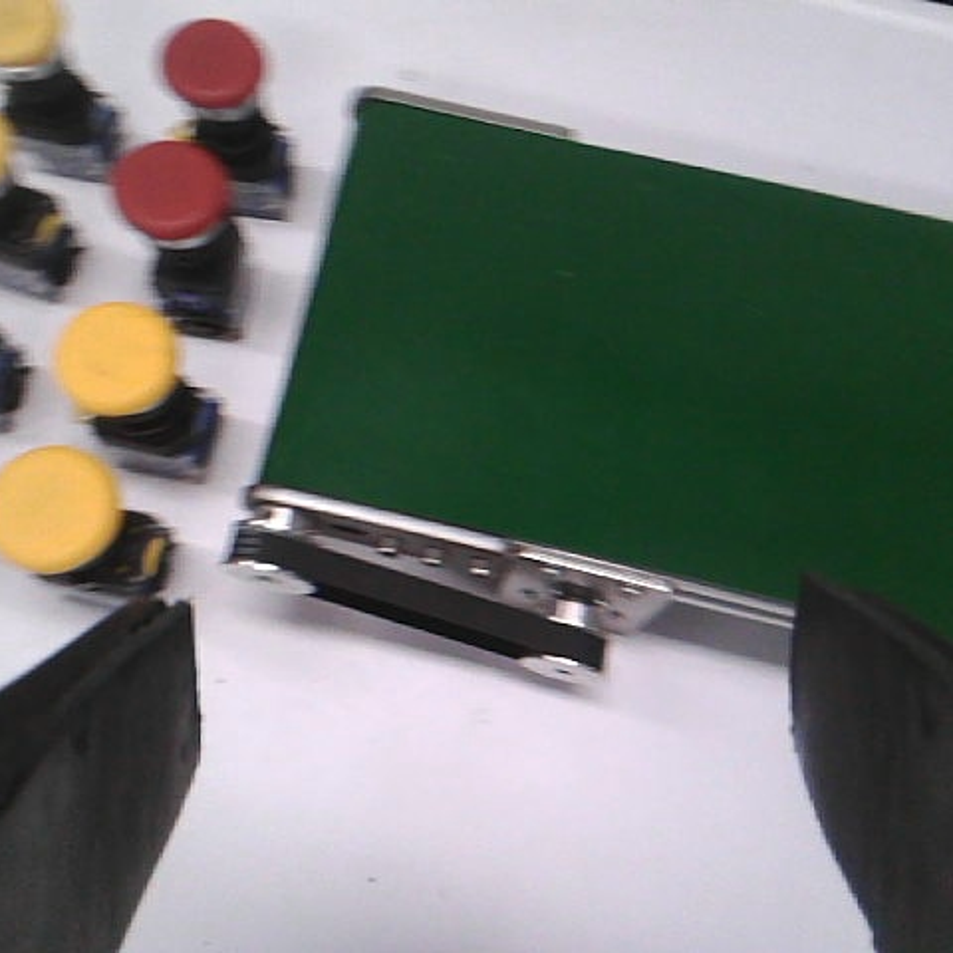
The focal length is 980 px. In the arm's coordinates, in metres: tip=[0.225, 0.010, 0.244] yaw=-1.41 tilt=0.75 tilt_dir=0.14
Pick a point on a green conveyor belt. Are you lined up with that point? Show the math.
Green conveyor belt: pixel (687, 372)
Where the gripper would land, going straight down: (453, 798)
Gap right in the picture ≈ 0.072 m
Gap up in the picture ≈ 0.129 m
Picture right, in the arm's axes = (cos(yaw), sin(yaw)) = (cos(-1.41), sin(-1.41)) = (0.160, -0.987)
Picture up, in the arm's axes = (-sin(yaw), cos(yaw)) = (0.987, 0.160)
Move = gap right × picture right + gap up × picture up = 0.072 × (0.160, -0.987) + 0.129 × (0.987, 0.160) = (0.139, -0.050) m
Target = tip + move = (0.225, 0.010) + (0.139, -0.050) = (0.364, -0.040) m
Distance to move = √(0.139² + (-0.050)²) = 0.148 m
Lined up (within 0.02 m)? 0.148 ≥ 0.02, so no
